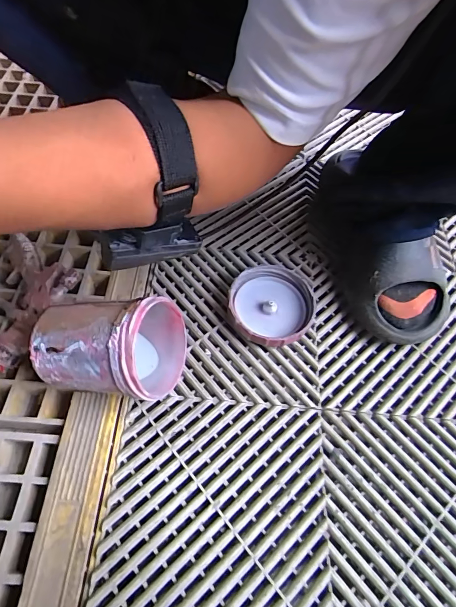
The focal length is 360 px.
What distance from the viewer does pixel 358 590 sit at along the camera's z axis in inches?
11.48

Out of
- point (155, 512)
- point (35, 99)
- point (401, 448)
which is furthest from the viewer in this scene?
point (35, 99)

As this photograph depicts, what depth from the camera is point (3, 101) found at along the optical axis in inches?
24.77

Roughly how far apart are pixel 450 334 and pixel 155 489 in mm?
371

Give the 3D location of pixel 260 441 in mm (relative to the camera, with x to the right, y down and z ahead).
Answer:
(31, 136, 349)

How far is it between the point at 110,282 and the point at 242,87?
30.1cm

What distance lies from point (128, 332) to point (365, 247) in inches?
10.97

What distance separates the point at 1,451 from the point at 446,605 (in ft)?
1.368

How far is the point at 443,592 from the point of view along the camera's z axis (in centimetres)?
29.2

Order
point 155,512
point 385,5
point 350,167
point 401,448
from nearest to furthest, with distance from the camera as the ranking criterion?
point 385,5, point 155,512, point 401,448, point 350,167

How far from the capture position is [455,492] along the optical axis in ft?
1.078

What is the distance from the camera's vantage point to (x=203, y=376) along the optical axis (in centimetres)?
37.8

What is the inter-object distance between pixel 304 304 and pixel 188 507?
236mm

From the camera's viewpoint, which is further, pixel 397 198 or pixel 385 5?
pixel 397 198

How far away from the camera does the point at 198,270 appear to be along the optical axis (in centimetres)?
44.2

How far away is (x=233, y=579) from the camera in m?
0.293

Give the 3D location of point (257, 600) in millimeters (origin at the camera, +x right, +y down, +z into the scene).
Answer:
(24, 240, 287)

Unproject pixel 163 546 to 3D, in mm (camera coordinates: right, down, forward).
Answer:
(-55, 207, 303)

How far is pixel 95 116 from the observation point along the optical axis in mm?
182

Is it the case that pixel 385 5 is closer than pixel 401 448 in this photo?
Yes

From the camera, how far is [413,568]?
0.300 m

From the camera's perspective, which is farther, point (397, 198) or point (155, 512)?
point (397, 198)

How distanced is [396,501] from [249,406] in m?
0.156
